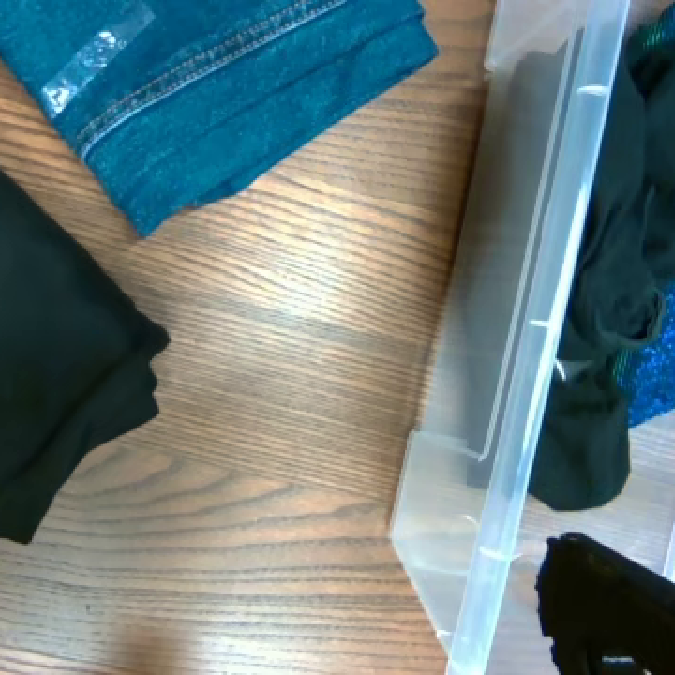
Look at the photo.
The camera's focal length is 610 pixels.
gripper to the blue jeans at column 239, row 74 move?? left right up down fwd back
Give it in inches. Digits only. Positive means right and down and forward. [-0.4, -2.3, 9.2]
